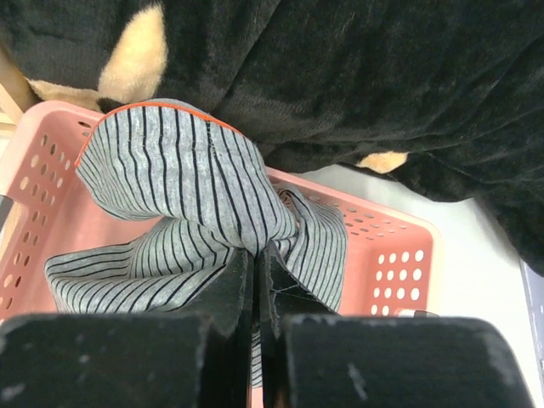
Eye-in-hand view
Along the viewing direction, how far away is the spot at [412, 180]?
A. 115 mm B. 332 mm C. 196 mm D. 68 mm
B. 332 mm
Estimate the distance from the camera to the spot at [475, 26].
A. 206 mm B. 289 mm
A. 206 mm
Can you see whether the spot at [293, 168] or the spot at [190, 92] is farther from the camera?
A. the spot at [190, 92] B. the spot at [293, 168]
B. the spot at [293, 168]
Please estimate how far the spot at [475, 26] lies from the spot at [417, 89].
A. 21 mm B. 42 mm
B. 42 mm
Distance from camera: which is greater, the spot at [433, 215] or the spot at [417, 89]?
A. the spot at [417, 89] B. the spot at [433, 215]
B. the spot at [433, 215]
